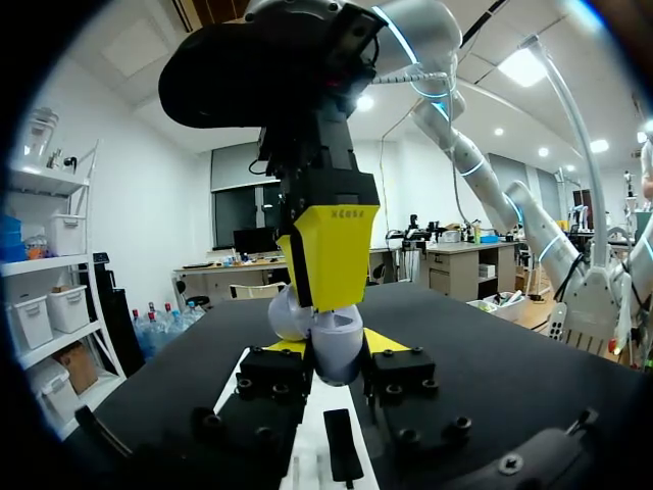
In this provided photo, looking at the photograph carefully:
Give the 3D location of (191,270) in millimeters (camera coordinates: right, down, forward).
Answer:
(-1693, 243, 2091)

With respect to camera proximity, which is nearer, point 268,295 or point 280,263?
point 268,295

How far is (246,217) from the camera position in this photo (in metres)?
2.87

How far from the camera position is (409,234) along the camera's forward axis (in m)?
1.95

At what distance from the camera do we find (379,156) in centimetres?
284.9

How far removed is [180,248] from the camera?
89.06 inches

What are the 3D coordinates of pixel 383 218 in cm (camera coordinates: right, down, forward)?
(61.8, -39.9, 278.1)

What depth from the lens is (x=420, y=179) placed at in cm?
270.8

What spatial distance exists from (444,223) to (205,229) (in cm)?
340.6

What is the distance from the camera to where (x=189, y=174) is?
249.4cm

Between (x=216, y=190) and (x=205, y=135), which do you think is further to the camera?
(x=216, y=190)

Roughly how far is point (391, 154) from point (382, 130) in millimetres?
386

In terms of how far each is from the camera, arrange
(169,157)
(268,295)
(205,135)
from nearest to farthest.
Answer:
(268,295) → (169,157) → (205,135)

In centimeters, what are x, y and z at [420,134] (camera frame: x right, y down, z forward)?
(126.0, -171.4, 270.1)

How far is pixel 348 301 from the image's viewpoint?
8.0 centimetres

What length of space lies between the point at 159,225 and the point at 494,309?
3.36 metres

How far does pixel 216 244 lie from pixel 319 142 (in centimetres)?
326.7

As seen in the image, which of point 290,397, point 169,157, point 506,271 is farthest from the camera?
point 169,157

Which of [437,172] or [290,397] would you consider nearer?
[290,397]

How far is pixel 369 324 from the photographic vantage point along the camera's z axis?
0.42m

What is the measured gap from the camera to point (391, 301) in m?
0.55

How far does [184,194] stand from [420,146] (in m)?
3.45

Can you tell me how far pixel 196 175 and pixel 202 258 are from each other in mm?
1290
